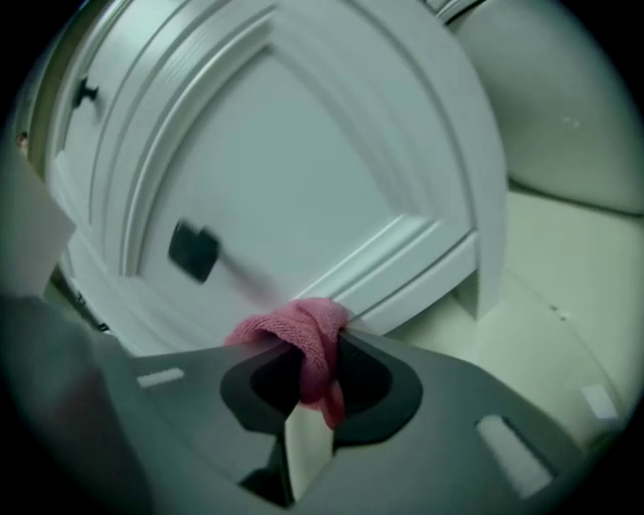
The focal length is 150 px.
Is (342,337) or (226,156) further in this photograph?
(342,337)

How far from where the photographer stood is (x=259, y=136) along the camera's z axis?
6.5 centimetres

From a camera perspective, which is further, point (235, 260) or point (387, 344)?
point (235, 260)

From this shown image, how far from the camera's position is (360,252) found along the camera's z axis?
0.321 ft

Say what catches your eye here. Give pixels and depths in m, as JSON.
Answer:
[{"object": "pink cloth", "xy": [306, 342], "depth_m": 0.086}, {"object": "bottom drawer", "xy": [291, 192], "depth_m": 0.080}]

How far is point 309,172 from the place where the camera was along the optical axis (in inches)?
3.00

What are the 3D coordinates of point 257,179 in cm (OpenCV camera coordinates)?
(-3.7, -4.2, 7.5)

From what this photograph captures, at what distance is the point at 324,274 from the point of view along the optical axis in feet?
0.340

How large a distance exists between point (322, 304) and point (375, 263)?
0.155 feet

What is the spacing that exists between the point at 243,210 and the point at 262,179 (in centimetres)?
2.2

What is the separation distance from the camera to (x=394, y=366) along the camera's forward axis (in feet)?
0.172

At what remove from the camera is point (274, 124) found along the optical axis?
6.3cm

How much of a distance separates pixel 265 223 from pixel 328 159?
0.169ft

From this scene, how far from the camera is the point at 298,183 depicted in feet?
0.258

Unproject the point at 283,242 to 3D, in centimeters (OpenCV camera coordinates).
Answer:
(-2.5, -0.8, 9.3)

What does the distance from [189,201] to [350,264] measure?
11.3 cm

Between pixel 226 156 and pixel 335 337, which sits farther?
pixel 335 337

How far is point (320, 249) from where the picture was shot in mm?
96
